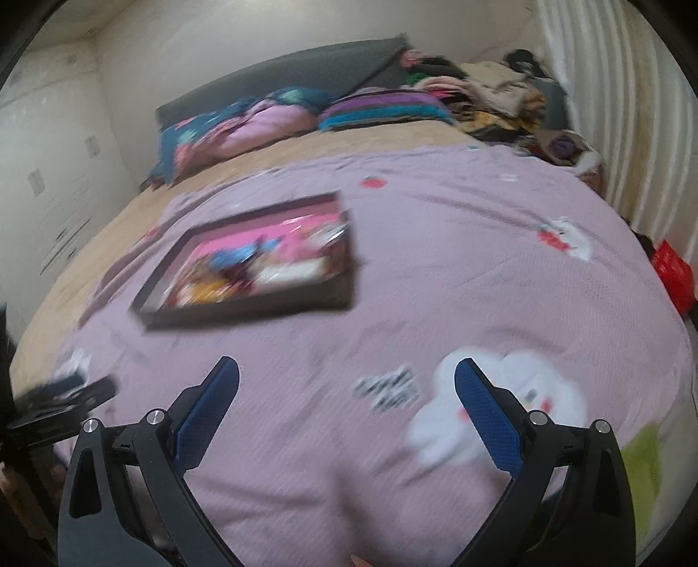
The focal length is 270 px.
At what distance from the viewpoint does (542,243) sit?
28.2 centimetres

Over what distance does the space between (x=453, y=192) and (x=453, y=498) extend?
42.3 centimetres

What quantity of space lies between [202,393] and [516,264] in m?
0.314

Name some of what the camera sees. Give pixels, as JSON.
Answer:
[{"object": "curtain", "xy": [619, 109]}]

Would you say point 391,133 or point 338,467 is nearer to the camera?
point 338,467

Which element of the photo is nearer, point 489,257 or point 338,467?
point 338,467

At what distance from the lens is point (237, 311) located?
0.905 ft

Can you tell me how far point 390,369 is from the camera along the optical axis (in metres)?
0.208

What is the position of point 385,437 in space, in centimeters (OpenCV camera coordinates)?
(2.7, 10.7, 16.8)

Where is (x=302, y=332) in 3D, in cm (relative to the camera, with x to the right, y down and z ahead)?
(-4.3, 4.4, 25.5)

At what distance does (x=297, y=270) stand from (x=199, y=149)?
4.231ft

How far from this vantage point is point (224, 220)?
44.6cm

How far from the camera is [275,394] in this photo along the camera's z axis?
208mm

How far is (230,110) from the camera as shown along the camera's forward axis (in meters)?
1.118

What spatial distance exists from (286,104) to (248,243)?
113.9cm

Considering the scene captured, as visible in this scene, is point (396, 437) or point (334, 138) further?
point (334, 138)

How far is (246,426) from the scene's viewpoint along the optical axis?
189 mm

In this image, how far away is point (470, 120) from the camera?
1278mm
